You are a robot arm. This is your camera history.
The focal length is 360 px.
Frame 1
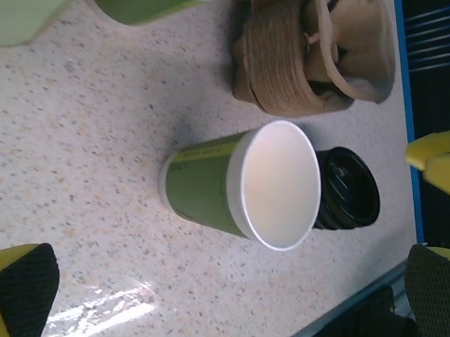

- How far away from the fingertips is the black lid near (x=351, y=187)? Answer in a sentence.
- Distance is 14 inches.
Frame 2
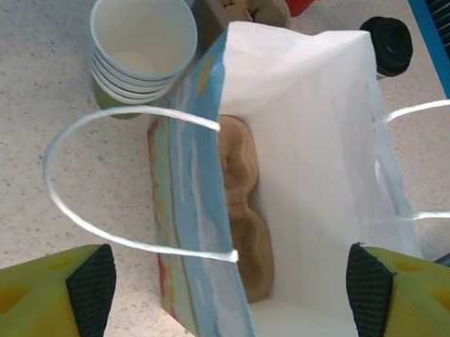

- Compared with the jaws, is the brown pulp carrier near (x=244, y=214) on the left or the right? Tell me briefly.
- Confirmed: right.
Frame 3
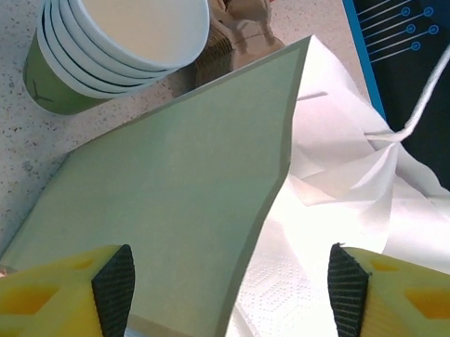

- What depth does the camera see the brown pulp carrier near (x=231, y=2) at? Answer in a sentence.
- It's about 16 inches away.
